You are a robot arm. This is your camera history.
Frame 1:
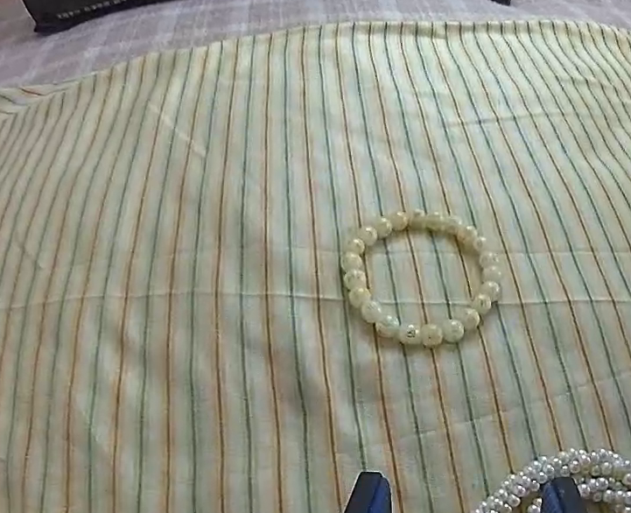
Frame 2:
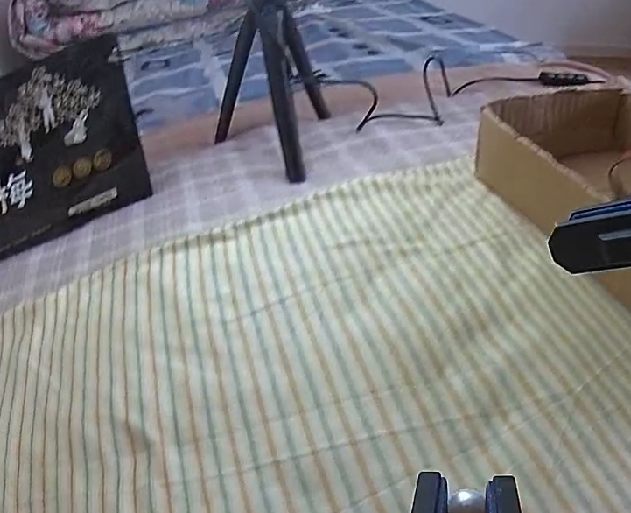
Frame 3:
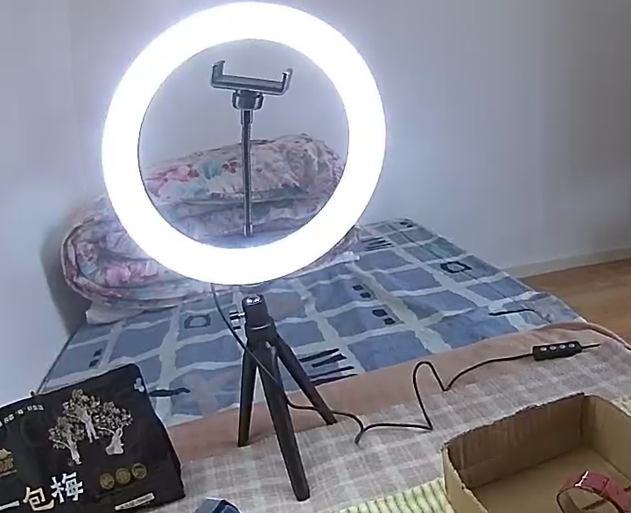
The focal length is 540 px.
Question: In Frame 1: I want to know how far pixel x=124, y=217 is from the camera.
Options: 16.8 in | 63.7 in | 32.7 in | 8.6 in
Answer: 8.6 in

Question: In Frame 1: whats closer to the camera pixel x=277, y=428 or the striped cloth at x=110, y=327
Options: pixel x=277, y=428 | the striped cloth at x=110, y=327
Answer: pixel x=277, y=428

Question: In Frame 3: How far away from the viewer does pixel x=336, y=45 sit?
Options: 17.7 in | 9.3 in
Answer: 17.7 in

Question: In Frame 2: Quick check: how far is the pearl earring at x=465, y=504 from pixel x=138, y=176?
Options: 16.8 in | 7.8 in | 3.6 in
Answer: 16.8 in

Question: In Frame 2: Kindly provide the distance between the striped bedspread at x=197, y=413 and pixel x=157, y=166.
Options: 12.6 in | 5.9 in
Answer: 12.6 in

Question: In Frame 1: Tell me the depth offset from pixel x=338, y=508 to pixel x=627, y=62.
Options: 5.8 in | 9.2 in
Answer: 5.8 in

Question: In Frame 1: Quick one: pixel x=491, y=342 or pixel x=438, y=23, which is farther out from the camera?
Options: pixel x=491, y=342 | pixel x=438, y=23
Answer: pixel x=438, y=23

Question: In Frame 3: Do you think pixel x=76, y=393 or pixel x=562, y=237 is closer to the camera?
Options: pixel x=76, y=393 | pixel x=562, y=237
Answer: pixel x=76, y=393

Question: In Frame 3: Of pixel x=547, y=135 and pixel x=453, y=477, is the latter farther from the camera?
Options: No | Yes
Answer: No

